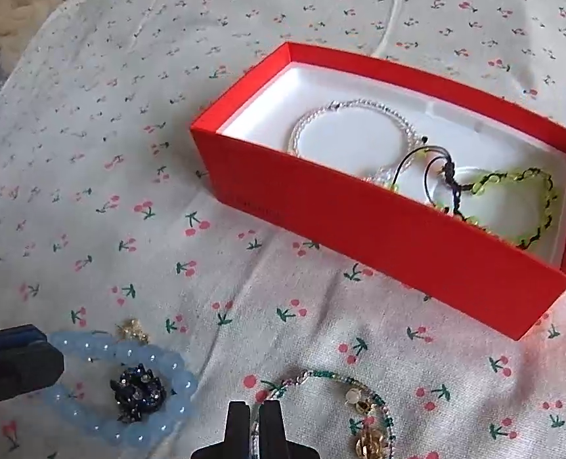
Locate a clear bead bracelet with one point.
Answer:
(349, 128)

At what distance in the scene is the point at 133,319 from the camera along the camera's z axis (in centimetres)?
18.8

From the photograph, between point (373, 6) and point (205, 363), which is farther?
point (373, 6)

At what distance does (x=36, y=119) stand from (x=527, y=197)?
0.44m

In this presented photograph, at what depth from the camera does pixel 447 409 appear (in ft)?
0.47

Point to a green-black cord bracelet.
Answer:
(513,202)

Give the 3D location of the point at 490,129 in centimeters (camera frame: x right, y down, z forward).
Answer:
(10.5, -5.5, 18.3)

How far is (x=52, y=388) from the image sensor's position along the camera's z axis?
0.17 m

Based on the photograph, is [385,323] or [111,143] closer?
[385,323]

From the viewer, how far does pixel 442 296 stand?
6.69 inches

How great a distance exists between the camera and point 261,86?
8.67 inches

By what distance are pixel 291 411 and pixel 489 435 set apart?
0.08m

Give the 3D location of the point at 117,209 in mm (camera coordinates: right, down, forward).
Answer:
(-101, -15, 236)

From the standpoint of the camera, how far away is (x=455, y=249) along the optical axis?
144 millimetres

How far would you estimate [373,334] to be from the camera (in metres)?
0.17

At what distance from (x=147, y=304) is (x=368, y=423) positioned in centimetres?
12.0

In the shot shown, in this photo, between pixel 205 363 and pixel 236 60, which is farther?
pixel 236 60

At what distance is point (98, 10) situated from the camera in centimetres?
50.1

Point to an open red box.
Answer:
(392, 241)

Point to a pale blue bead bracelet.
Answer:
[174, 404]
